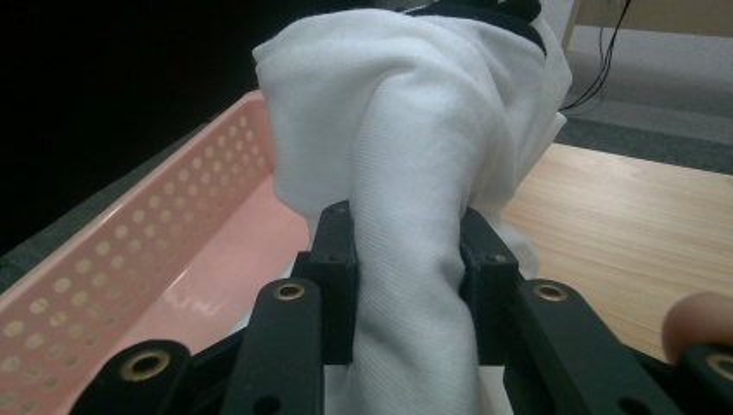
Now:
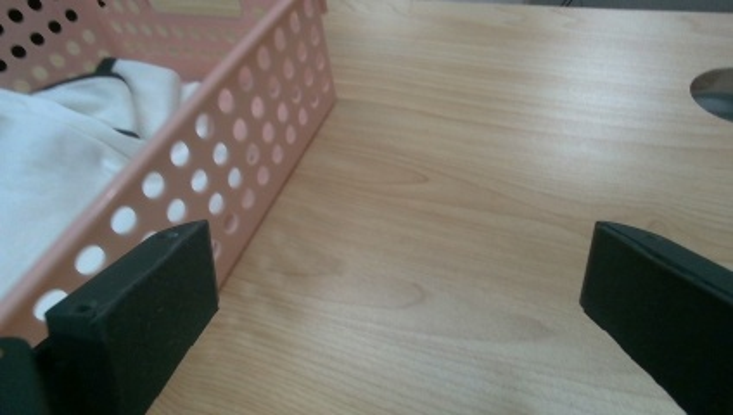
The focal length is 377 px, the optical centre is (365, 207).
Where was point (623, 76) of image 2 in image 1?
[687, 228]
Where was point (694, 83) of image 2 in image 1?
out of view
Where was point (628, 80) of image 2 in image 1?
[691, 232]
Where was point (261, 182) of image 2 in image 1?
hidden
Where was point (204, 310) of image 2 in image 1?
on the gripper
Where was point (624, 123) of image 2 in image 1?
[693, 271]
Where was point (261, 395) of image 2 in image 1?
out of view
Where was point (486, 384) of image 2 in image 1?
out of view
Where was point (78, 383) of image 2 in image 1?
on the gripper
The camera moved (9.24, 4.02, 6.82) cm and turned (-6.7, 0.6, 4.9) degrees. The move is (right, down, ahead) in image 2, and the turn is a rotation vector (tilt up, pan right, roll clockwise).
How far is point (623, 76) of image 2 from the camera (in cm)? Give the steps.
In image 1: (687, 228)
Lens distortion: small
Corrected for the turn = (687, 228) rotated by (6.7, -0.6, -4.9) degrees = (680, 157)
Shift in y = 157 - 76 = 81 px
Pixels from centre = 157 - 207 = -50 px
Depth = (focal length * move down - pixels from centre * move ahead) / shift = (377 * 4.02 - (-50) * 6.82) / 81 = (1515.54 - (-341)) / 81 = 1856.54 / 81 = 22.9 cm
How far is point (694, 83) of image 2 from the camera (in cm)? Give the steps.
In image 1: out of view, so can't triangulate
Depth by eye: about 21.8 cm
